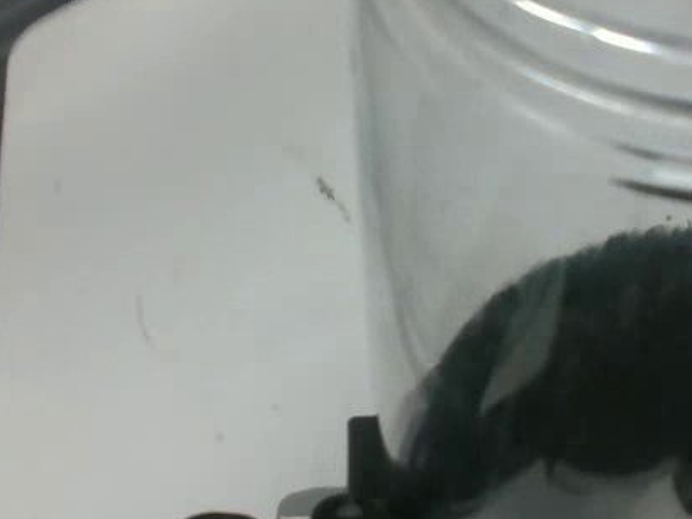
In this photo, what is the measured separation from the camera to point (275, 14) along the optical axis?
1.995 feet

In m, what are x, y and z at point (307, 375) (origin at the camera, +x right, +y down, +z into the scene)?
(-0.017, 0.052, 0.459)

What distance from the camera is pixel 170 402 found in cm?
48.6

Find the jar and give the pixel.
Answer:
(619, 214)

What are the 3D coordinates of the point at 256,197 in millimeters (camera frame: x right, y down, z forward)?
(-46, -32, 535)

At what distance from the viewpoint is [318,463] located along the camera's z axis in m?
0.432

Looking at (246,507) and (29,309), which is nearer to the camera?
(246,507)

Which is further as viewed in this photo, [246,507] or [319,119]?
[319,119]

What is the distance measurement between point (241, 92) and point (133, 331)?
0.506ft

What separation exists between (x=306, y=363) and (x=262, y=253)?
7.4cm

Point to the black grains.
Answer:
[619, 367]

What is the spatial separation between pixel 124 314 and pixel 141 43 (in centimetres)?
20.5

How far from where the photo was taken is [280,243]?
1.675 feet

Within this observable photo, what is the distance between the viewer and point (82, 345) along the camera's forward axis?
1.751ft

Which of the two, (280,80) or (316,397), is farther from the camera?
(280,80)

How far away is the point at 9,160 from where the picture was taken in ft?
2.131

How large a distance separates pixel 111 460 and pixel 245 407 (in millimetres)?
72

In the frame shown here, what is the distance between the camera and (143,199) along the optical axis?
22.61 inches

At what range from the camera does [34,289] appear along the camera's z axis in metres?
0.573
